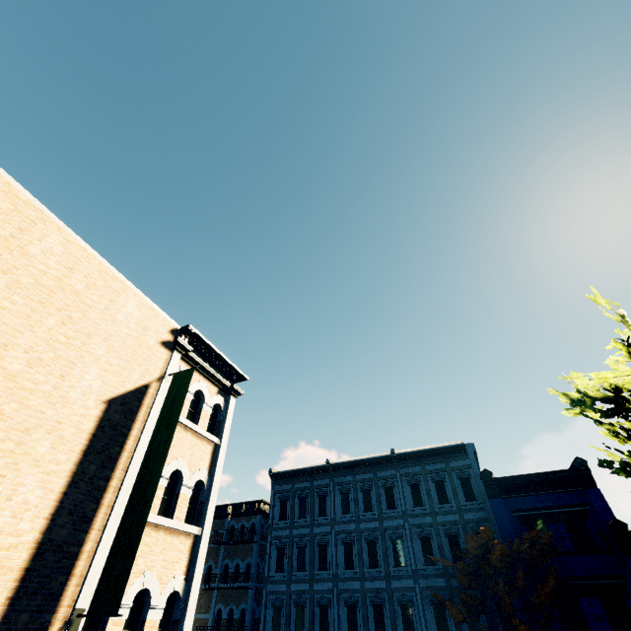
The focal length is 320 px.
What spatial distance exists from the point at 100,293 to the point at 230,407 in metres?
5.73

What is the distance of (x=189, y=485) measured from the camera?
8.96 metres

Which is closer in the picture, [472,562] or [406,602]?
[472,562]

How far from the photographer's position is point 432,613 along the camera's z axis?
56.2ft

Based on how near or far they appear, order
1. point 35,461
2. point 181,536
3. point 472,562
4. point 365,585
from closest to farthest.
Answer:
1. point 35,461
2. point 181,536
3. point 472,562
4. point 365,585

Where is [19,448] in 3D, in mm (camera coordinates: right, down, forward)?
(-5330, 2386, 5676)

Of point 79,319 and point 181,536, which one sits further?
point 181,536

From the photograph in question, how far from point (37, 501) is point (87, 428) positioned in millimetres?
1454

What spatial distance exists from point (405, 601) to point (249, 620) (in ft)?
35.5

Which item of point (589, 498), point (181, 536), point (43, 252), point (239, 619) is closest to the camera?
point (43, 252)

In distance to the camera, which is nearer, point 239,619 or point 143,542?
point 143,542

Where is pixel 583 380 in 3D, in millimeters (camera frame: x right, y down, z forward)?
(7198, 1737, 8484)

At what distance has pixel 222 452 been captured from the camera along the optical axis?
10422 millimetres

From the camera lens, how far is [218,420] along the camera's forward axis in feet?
36.2

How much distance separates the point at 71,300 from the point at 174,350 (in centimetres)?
311

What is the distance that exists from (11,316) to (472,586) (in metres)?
21.3

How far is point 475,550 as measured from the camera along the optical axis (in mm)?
16125

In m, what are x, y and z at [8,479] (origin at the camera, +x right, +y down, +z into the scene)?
(-5.28, 2.82, 5.42)

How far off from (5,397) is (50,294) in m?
2.32

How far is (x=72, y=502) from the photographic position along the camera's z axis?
620cm

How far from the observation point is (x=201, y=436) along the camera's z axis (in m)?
9.98

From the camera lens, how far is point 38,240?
23.0 feet

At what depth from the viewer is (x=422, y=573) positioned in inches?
723
